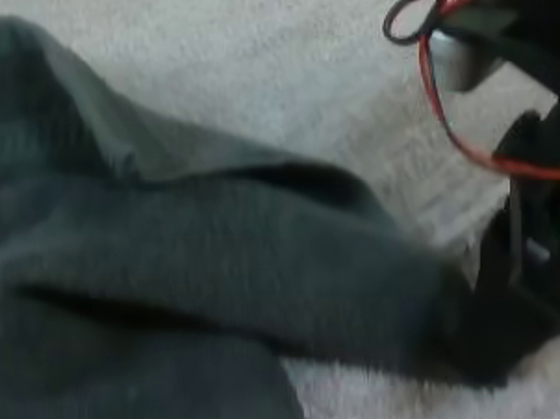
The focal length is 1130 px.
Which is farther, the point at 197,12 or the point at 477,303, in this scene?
the point at 197,12

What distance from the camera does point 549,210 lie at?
0.350 meters

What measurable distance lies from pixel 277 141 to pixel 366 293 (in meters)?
0.097

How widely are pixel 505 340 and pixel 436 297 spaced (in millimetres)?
40

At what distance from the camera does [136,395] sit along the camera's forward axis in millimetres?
403

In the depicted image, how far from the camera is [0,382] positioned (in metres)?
0.393

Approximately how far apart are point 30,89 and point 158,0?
9.2 cm

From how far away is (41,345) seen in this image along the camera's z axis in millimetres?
399

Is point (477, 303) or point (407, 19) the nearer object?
point (477, 303)

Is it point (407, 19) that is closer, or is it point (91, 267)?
point (91, 267)

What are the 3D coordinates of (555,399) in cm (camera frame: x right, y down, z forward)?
(10.8, 7.5, 44.5)

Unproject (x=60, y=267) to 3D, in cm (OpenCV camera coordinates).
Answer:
(-7.8, 2.1, 40.4)

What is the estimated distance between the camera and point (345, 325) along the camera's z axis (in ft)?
1.382

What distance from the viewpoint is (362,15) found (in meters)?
0.543

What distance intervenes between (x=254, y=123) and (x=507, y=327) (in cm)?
15.8

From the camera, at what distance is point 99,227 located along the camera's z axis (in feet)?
1.369

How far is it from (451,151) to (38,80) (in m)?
0.183

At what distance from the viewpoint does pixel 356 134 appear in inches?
19.69

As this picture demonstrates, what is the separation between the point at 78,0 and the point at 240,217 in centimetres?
15.1

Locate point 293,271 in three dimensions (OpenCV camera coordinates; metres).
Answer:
(0.005, 0.023, 0.417)

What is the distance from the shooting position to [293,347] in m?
0.432
